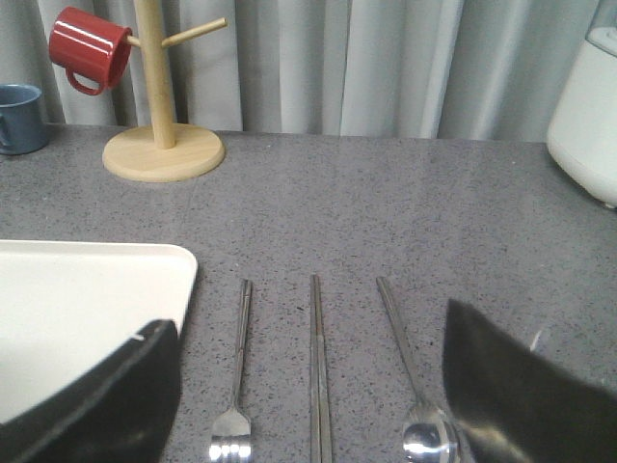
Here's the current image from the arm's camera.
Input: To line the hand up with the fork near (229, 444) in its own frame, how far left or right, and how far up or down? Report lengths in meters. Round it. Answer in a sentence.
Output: Aligning the claw with the fork near (229, 444) in the end effector's frame takes 0.05 m left and 0.16 m down.
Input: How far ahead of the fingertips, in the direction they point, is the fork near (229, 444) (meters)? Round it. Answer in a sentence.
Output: In the gripper's forward direction, the gap from the tips to the fork near (229, 444) measures 0.12 m.
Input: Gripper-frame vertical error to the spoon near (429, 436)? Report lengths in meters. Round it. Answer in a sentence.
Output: The up/down offset of the spoon near (429, 436) from the tool axis, in the gripper's own frame, is 0.17 m down.
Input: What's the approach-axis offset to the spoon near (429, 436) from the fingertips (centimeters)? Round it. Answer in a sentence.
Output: The along-axis distance from the fingertips to the spoon near (429, 436) works out to 15 cm.
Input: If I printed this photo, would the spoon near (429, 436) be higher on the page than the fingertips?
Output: No.
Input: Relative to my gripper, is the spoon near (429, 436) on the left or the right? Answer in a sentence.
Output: From the hand's current position, the spoon near (429, 436) is to the right.
